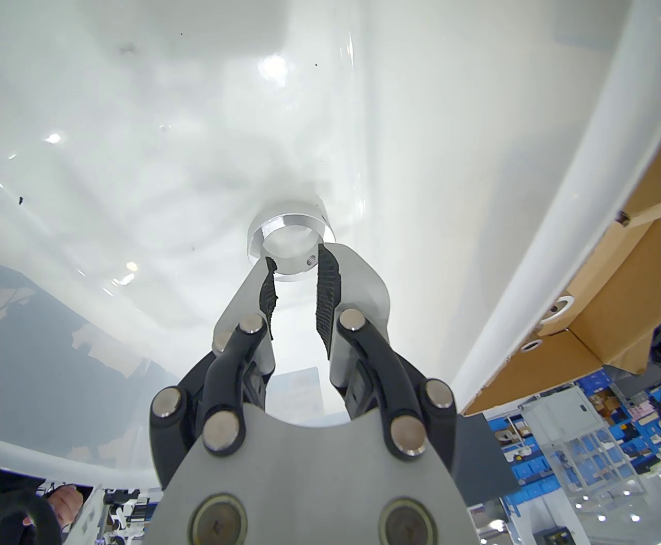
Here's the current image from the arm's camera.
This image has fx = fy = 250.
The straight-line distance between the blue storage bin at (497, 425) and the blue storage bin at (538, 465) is 860 millimetres.
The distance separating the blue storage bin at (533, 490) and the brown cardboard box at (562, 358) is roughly 5179 millimetres.
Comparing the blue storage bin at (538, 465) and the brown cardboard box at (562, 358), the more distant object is the blue storage bin.
